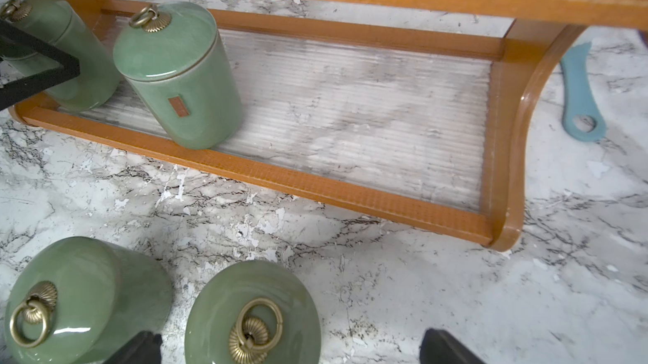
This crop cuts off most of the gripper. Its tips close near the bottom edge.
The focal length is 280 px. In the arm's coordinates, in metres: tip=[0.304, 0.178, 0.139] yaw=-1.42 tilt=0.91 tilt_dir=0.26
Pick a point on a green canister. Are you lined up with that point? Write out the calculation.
Green canister: pixel (254, 345)
Where the gripper would land, going straight down: (298, 343)
Offset right in the picture: about -0.020 m
Offset up in the picture: about 0.000 m
Picture right, in the arm's axes = (cos(yaw), sin(yaw)) = (cos(-1.42), sin(-1.42)) = (0.150, -0.989)
Picture up, in the arm's axes = (-sin(yaw), cos(yaw)) = (0.989, 0.150)
Move = offset right * picture right + offset up * picture up = -0.020 * (0.150, -0.989) + 0.000 * (0.989, 0.150) = (-0.003, 0.020) m
New position = tip + move = (0.304, 0.178) + (-0.003, 0.020) = (0.301, 0.198) m
Length of the move = sqrt((-0.003)^2 + 0.020^2) = 0.02022 m
Lined up (within 0.02 m)? 0.02022 >= 0.02, so no
